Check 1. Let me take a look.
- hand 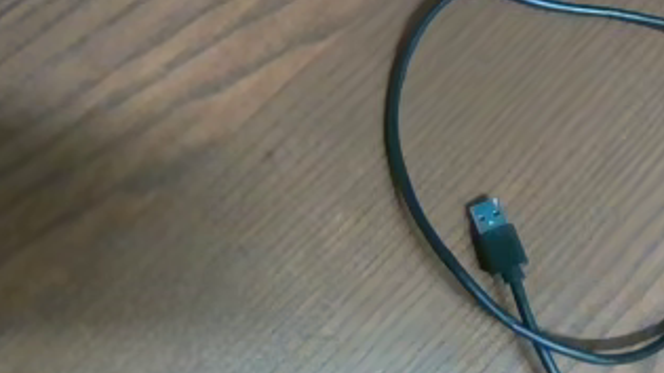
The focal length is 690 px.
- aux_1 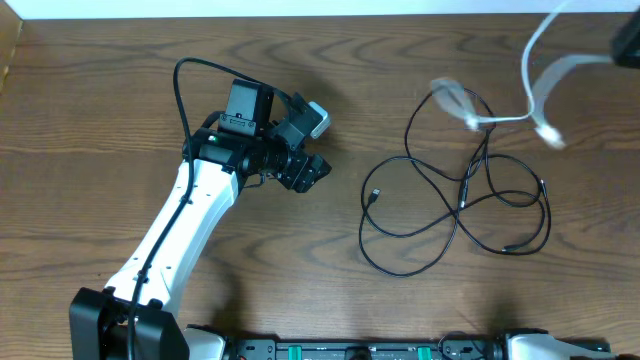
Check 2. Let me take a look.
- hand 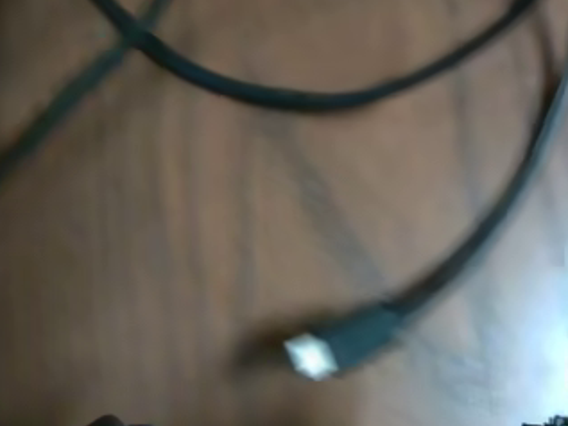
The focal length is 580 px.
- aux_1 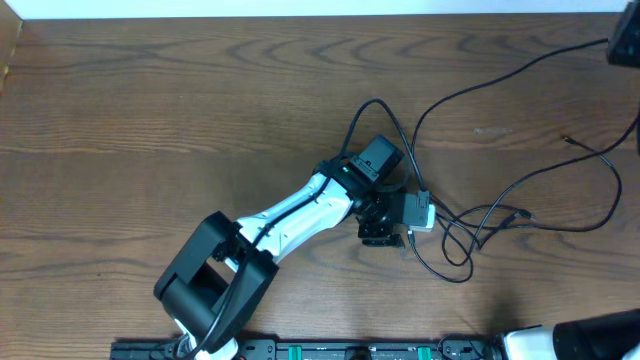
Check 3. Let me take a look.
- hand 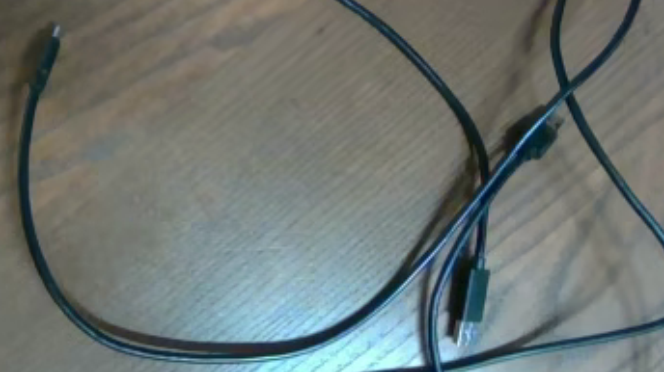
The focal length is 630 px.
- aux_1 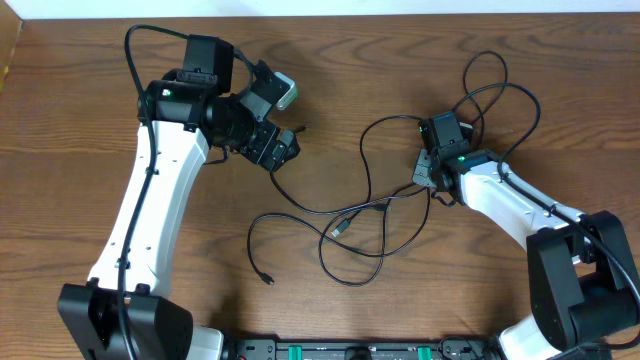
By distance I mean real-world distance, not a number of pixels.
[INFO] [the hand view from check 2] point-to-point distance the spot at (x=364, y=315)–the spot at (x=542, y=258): 5 centimeters
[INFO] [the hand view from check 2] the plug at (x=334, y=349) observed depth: 15 centimeters
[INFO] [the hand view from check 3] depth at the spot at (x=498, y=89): 34 centimeters
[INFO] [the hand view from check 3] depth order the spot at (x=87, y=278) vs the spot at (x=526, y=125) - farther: the spot at (x=526, y=125)
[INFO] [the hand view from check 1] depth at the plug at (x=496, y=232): 27 centimeters
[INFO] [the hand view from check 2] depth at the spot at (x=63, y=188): 17 centimeters
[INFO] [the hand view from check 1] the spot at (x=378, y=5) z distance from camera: 29 centimeters
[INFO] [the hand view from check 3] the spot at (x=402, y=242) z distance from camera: 32 centimeters
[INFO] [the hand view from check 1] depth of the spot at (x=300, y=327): 25 centimeters
